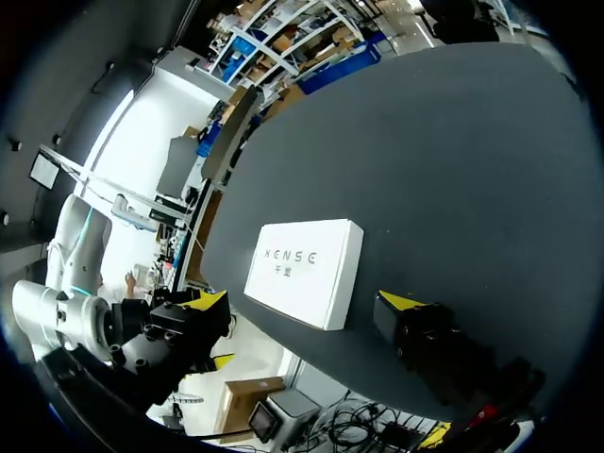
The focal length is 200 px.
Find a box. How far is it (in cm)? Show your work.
Position in the image: (307, 270)
Edge pixels: (291, 317), (315, 221)
Apparent span = sqrt((315 - 291)**2 + (317 - 221)**2) = 99 px
Actual span ~ 13.5 cm
Distance from the camera = focal length * actual span / apparent span = 200 * 13.5 / 99 = 27.3 cm
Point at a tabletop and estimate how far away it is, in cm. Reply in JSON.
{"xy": [453, 142], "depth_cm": 20.4}
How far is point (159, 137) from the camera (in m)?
2.429
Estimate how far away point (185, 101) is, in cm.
261.0
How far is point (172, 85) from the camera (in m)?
2.353
